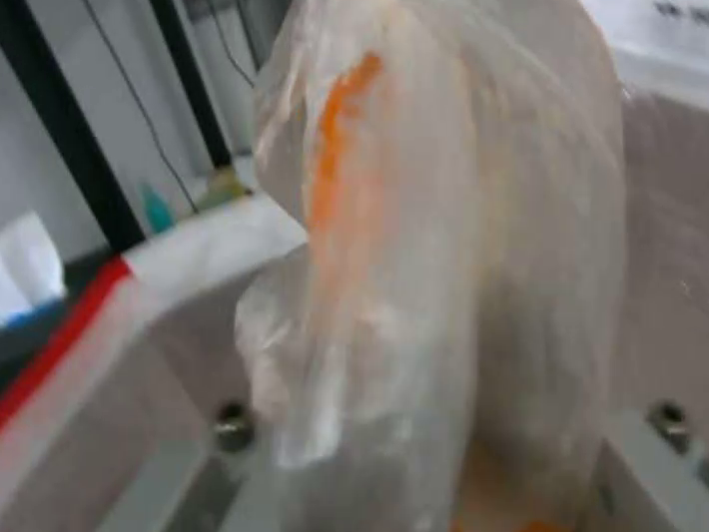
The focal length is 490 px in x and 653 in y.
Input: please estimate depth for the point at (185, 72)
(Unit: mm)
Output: 1248 millimetres
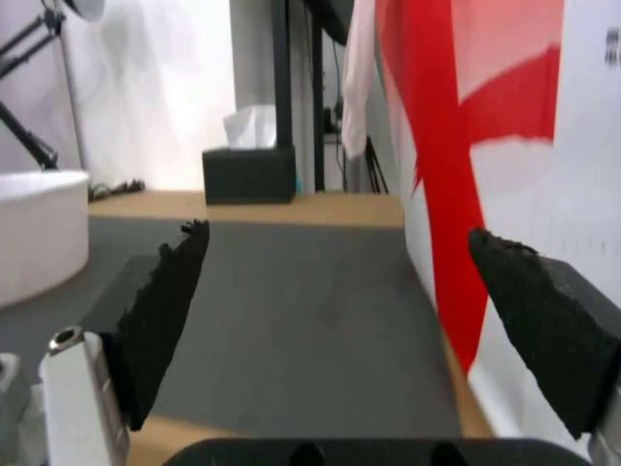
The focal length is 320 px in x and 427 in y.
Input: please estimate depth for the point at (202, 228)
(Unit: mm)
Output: 125 millimetres
